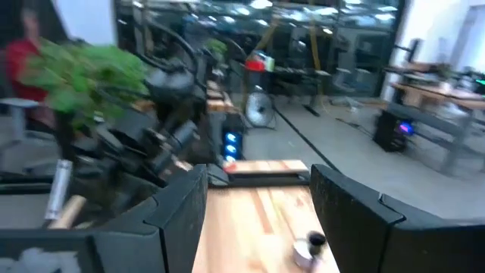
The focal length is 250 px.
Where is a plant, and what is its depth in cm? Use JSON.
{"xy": [73, 67], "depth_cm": 47.3}
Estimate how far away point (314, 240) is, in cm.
38.9
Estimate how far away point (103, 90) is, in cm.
49.5
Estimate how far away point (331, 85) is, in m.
5.099
